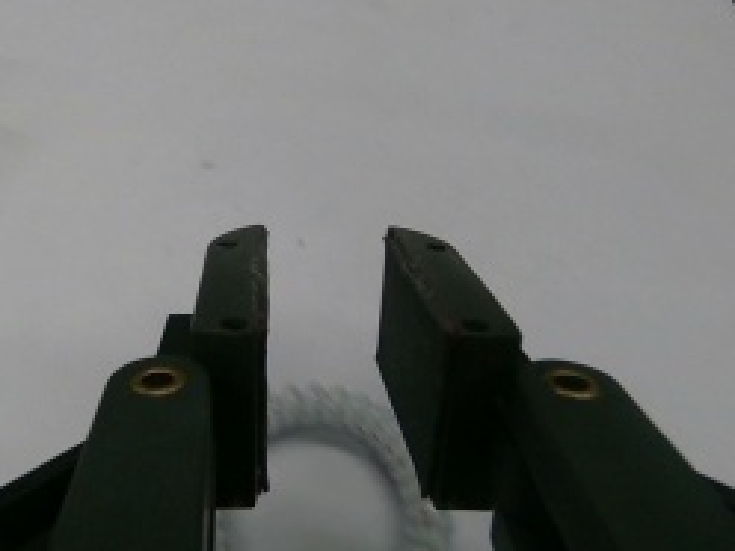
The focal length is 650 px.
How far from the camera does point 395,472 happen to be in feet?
0.433

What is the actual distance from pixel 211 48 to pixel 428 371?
19.3 cm

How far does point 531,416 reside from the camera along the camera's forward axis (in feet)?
0.229

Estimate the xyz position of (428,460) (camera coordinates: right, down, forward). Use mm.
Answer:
(7, 23, 81)

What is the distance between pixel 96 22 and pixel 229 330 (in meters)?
0.220

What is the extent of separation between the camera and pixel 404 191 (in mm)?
192

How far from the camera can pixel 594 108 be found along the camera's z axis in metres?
0.227

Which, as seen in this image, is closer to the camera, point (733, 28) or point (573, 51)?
point (573, 51)

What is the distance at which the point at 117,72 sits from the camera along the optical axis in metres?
0.219

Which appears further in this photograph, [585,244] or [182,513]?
[585,244]

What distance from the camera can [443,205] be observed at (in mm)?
189

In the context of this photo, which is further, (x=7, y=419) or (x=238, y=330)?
(x=7, y=419)

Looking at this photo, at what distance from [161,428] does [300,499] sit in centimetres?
7.4

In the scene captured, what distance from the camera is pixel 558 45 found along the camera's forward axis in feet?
0.830

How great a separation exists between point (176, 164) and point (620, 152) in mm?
138

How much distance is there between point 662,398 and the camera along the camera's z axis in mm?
154

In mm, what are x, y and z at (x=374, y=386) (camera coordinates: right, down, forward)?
(1, 25, 148)
